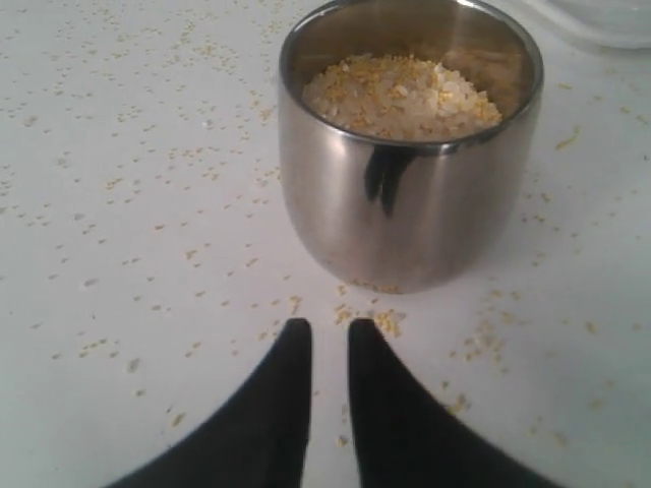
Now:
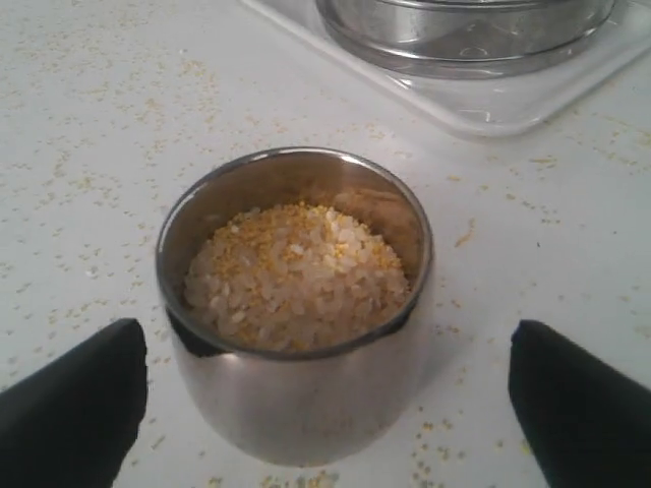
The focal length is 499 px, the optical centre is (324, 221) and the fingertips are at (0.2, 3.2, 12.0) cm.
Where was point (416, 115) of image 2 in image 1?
[536, 22]
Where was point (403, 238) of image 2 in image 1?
[506, 98]
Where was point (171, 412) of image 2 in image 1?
[266, 239]
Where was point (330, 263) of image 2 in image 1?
[432, 106]
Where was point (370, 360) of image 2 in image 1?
[458, 171]
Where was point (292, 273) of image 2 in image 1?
[395, 107]
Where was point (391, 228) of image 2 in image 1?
[496, 88]
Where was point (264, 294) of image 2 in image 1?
[368, 119]
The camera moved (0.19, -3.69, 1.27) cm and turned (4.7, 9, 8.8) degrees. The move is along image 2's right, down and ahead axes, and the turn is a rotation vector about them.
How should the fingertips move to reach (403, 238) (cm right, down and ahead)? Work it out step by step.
In image 1: (506, 98)
Lens distortion: small
Corrected for the turn = (506, 98) rotated by (-4.7, -9, -8.8) degrees = (403, 126)
Disparity in y = 126 - 238 = -112 px
Pixels from centre = 126 - 221 = -95 px
Depth = (focal length * move down - pixels from centre * move ahead) / disparity = (499 * (-3.69) - (-95) * 1.27) / (-112) = (-1841.31 - (-120.65)) / (-112) = -1720.66 / (-112) = 15.4 cm
Right of the camera = (x - centre x) * depth / focal length = (403 - 324) * 15.4 / 499 = 2.4 cm
Down from the camera = (y - centre y) * depth / focal length = (238 - 221) * 15.4 / 499 = 0.5 cm
Offset = (right, down, depth) - fingertips = (2.4, 0.5, 15.4) - (0.2, 3.2, 12.0) = (2.2, -2.7, 3.4) cm
Is that point where the fingertips would close? no
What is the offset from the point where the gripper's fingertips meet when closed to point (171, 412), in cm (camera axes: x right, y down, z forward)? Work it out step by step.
In image 1: (266, 239)
Lens distortion: small
Corrected for the turn = (266, 239) rotated by (-4.7, -9, -8.8) degrees = (191, 297)
Disparity in y = 297 - 412 = -115 px
Pixels from centre = 297 - 221 = 76 px
Depth = (focal length * move down - pixels from centre * move ahead) / disparity = (499 * (-3.69) - 76 * 1.27) / (-115) = (-1841.31 - 96.52) / (-115) = -1937.83 / (-115) = 16.9 cm
Right of the camera = (x - centre x) * depth / focal length = (171 - 324) * 16.9 / 499 = -5.2 cm
Down from the camera = (y - centre y) * depth / focal length = (412 - 221) * 16.9 / 499 = 6.5 cm
Offset = (right, down, depth) - fingertips = (-5.2, 6.5, 16.9) - (0.2, 3.2, 12.0) = (-5.4, 3.3, 4.9) cm
Is that point where the fingertips would close? no
